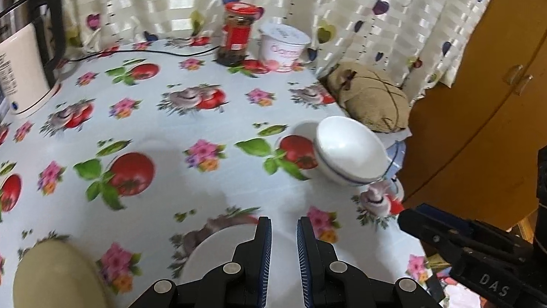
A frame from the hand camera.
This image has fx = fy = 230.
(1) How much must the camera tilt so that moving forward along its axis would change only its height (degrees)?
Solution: 42
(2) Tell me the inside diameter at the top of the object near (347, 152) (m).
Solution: 0.105
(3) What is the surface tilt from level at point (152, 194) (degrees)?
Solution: 0
